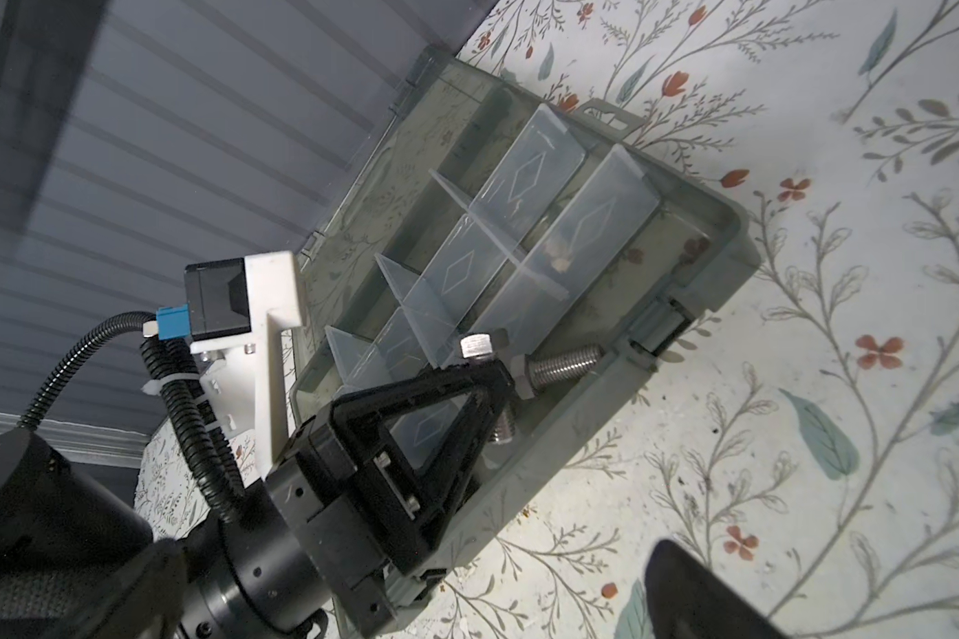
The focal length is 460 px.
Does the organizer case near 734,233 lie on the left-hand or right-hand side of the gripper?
Right.
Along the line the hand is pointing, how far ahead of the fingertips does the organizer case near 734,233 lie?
11.2 cm.
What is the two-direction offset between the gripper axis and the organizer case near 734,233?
12.8 cm to the right, 2.7 cm up.
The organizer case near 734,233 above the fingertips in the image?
Yes.
